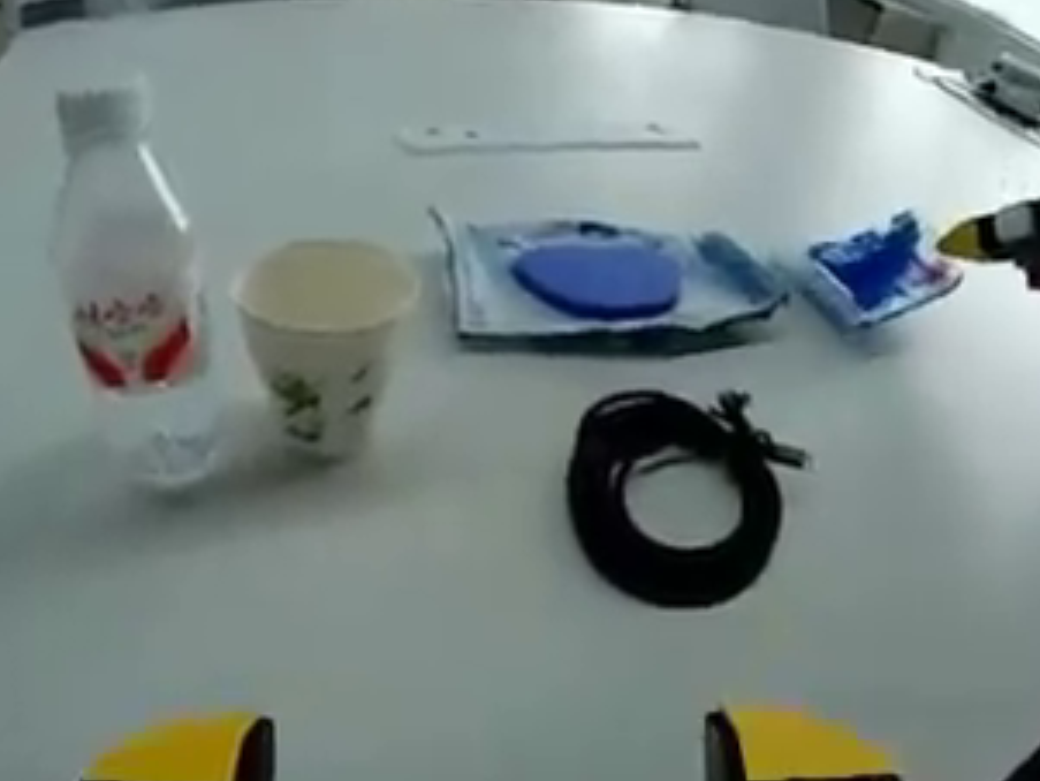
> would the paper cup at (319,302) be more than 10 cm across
no
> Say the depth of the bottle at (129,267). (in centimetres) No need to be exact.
22 cm
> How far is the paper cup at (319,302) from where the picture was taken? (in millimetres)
313 mm
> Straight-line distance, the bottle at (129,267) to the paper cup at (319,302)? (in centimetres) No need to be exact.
10 cm
